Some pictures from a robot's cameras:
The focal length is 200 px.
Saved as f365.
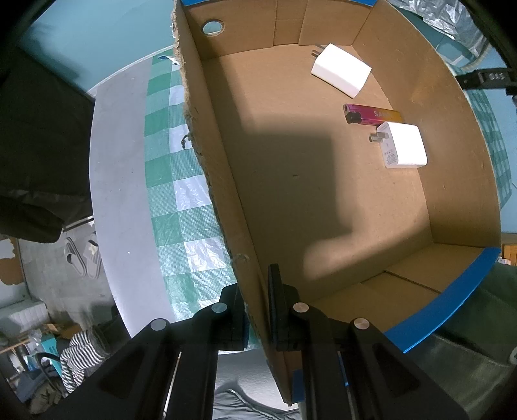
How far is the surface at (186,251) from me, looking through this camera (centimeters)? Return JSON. {"result_cm": 17.8}
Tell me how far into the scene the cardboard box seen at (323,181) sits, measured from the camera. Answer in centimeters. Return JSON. {"result_cm": 17.9}
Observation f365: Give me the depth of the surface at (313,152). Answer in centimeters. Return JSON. {"result_cm": 17.9}
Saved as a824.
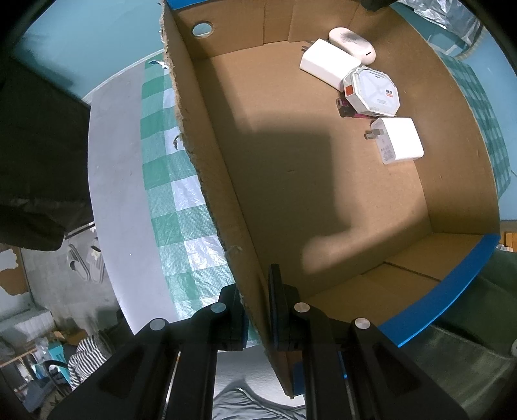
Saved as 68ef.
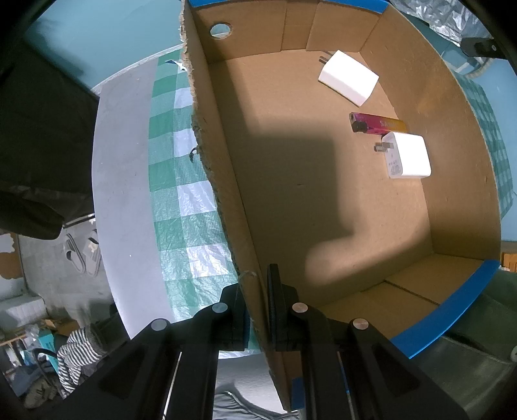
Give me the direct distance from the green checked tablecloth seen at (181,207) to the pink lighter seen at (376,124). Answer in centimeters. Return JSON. {"result_cm": 22.3}
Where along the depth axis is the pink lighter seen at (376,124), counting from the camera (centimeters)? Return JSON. {"result_cm": 17.0}
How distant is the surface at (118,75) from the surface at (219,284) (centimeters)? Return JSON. {"result_cm": 32.6}
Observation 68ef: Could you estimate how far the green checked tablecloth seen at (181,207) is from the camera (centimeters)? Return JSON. {"result_cm": 17.9}
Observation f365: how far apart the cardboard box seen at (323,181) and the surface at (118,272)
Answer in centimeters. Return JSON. {"result_cm": 23.8}
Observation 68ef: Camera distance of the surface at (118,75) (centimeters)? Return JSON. {"result_cm": 18.2}
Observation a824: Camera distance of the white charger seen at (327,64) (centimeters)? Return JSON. {"result_cm": 15.5}
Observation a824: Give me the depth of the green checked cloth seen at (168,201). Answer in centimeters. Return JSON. {"result_cm": 18.1}
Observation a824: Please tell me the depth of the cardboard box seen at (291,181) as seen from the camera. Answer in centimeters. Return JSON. {"result_cm": 18.0}
